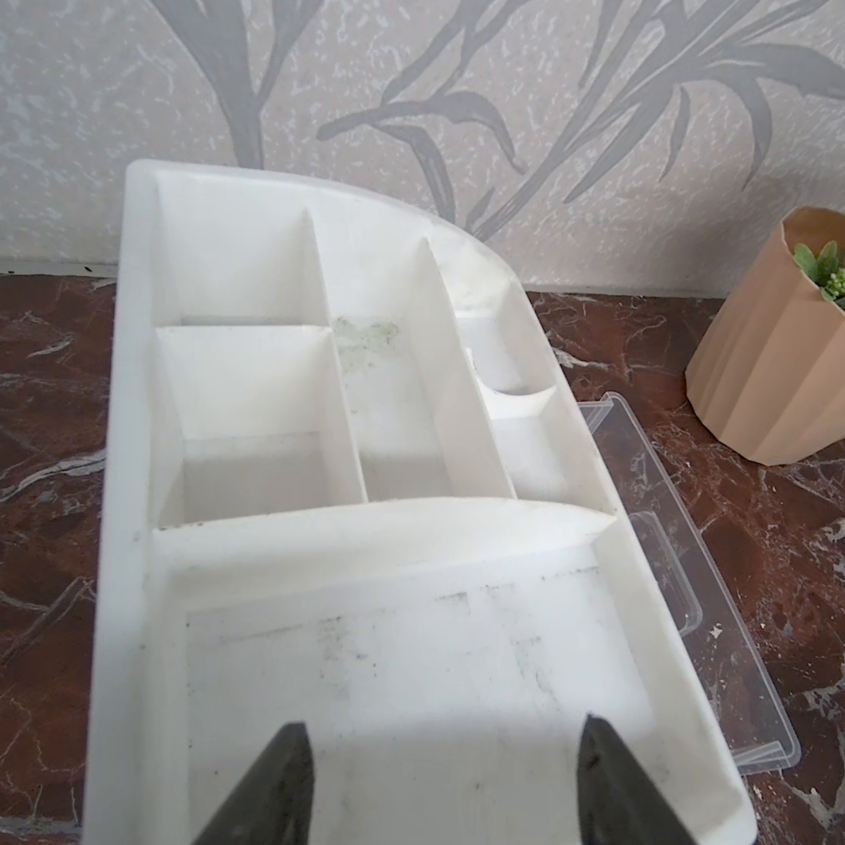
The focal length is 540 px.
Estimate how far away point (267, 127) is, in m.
0.470
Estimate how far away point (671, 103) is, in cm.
55.2
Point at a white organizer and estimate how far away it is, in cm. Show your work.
Location: (375, 567)
Edges: (101, 541), (652, 575)
Size in pixels = √((652 − 101)² + (575 − 541)²) = 552 px
True size ≈ 17.7 cm
Depth = focal length × true size / size in pixels = 540 × 17.7 / 552 = 17.3 cm
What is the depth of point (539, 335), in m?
0.255
